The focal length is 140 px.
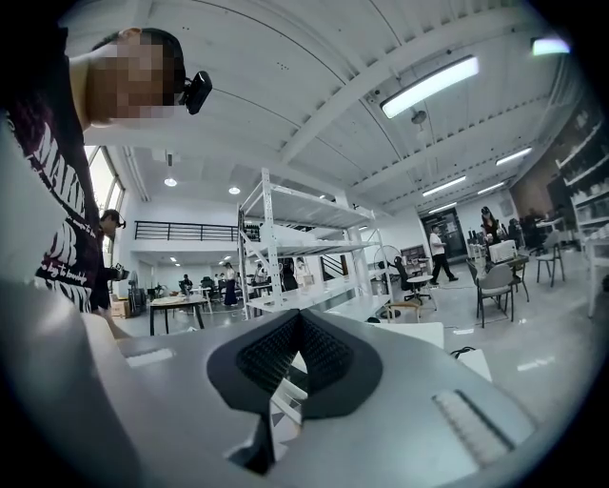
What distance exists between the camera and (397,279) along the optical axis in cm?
360.9

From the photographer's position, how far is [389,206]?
443.3 cm

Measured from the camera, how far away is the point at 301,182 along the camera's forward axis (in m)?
2.330

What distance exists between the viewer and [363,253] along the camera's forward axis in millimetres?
2523

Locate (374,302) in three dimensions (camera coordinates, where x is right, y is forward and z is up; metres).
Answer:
(0.965, 1.737, -0.843)

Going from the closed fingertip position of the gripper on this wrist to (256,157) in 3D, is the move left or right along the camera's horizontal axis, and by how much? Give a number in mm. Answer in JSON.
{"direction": "left", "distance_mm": 588}

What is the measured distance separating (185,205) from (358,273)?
23.810 ft

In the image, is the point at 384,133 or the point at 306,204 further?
the point at 384,133

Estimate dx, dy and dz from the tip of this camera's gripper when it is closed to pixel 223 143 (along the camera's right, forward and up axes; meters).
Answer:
(-0.948, 1.285, 1.210)

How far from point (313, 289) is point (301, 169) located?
176.8 cm

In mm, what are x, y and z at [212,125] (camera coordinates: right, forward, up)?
(-1037, 1217, 1318)

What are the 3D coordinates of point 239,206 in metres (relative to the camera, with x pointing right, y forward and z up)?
(-0.654, 1.379, 0.348)

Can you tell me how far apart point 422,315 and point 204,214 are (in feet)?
26.806

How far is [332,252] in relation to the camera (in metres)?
2.069

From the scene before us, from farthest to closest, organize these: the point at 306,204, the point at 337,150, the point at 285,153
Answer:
1. the point at 337,150
2. the point at 285,153
3. the point at 306,204

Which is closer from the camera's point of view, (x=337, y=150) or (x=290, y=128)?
(x=290, y=128)

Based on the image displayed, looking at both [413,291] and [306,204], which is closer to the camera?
[306,204]

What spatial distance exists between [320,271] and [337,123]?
3813mm

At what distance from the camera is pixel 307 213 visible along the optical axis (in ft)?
5.335

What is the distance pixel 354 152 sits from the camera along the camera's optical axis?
2092 mm

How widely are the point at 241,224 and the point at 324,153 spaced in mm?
1695

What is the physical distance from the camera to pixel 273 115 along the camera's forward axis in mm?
1311

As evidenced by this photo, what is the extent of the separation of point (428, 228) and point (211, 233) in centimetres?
935.5

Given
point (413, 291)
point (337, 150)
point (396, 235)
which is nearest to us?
point (337, 150)

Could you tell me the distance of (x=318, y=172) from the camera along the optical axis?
238.7 cm

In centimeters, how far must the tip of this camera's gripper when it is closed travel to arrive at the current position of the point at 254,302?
113.4

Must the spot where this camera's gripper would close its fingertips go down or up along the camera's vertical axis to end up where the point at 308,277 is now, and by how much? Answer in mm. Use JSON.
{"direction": "down", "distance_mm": 1126}
